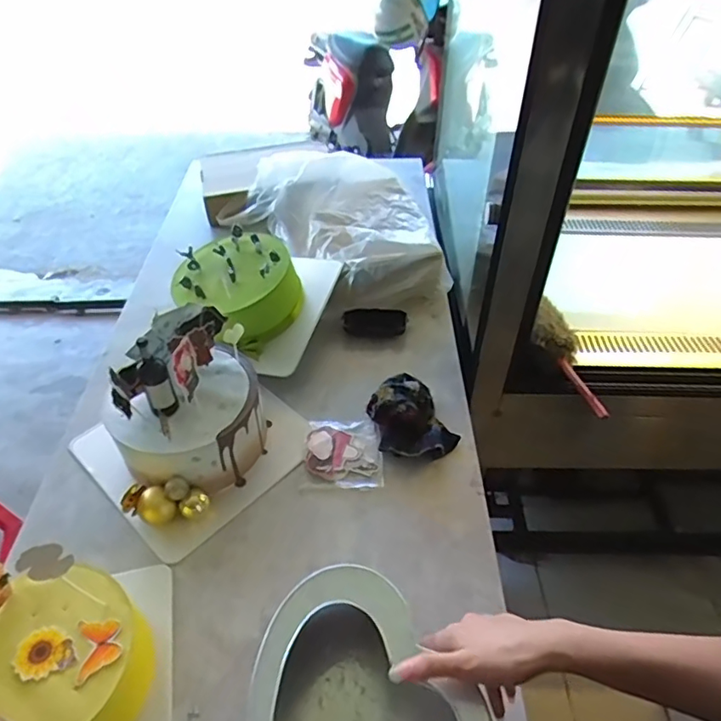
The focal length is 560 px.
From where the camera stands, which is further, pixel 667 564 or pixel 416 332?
pixel 667 564

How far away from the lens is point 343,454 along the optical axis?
77.4 cm

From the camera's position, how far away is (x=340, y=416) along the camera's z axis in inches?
33.18

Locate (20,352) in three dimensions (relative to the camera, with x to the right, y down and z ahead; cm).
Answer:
(-116.9, -2.8, 191.9)

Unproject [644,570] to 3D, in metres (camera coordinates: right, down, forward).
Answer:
(0.666, 0.491, 1.305)

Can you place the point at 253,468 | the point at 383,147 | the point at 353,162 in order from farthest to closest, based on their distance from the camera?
the point at 383,147 > the point at 353,162 > the point at 253,468

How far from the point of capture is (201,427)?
26.98 inches

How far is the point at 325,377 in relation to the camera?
0.881 m

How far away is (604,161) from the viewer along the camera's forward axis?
1356mm

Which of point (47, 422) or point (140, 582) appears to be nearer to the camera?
point (140, 582)

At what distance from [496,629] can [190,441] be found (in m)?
0.404

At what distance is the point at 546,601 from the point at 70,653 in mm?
1136

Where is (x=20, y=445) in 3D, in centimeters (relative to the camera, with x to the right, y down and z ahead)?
(-97.5, 24.3, 160.0)

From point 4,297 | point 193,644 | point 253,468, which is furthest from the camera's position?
point 4,297

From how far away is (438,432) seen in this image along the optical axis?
789mm

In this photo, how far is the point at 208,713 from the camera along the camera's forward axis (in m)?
0.564

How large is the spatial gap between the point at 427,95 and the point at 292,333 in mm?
1523

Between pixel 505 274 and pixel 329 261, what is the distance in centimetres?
30.7

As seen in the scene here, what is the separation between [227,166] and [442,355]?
0.696 m

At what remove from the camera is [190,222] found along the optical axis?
1.201 m

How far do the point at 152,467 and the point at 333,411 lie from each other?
27.3cm

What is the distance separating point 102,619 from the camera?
1.792 feet

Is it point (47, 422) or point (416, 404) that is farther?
point (47, 422)
